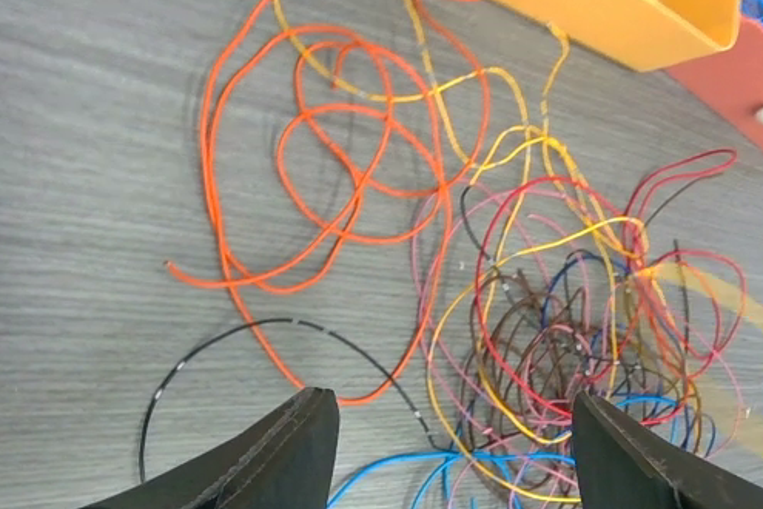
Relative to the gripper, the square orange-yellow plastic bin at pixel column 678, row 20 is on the right.
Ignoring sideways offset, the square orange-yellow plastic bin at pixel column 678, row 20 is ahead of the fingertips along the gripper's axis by 9.3 in.
